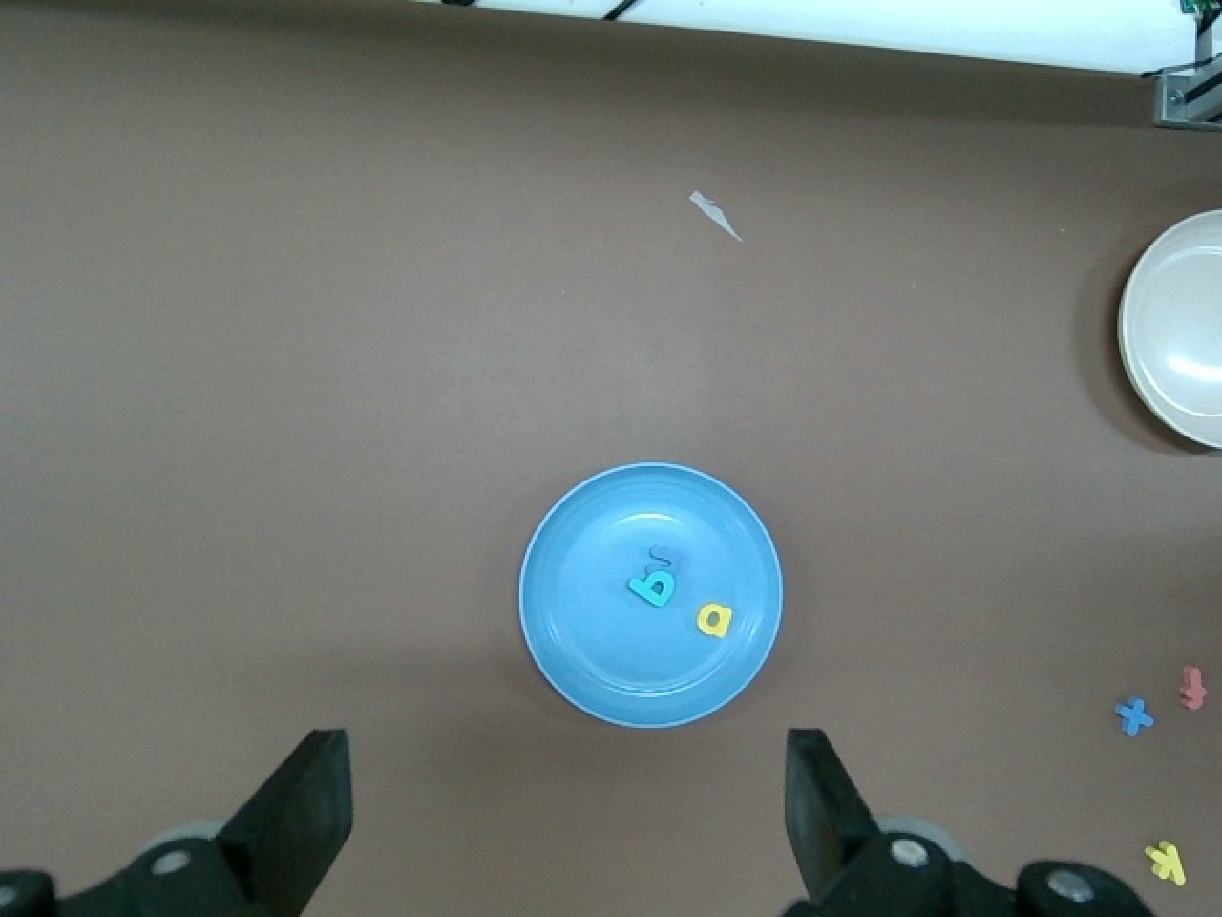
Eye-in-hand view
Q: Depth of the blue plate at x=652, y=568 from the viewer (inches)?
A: about 22.5 inches
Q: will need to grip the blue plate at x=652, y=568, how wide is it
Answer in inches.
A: about 7.7 inches
